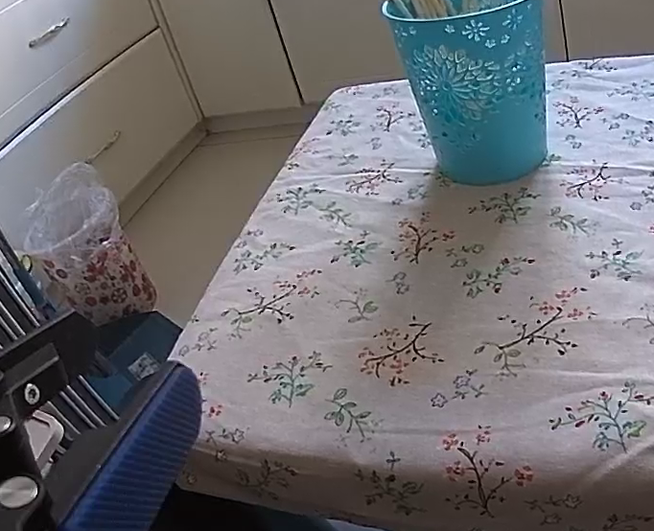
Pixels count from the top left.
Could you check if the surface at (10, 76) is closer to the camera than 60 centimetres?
no
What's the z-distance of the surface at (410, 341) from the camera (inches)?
15.1
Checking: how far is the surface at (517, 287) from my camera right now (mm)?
387
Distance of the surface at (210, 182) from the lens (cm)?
161.6
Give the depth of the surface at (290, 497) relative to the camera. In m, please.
0.352
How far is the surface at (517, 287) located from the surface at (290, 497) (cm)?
20.6
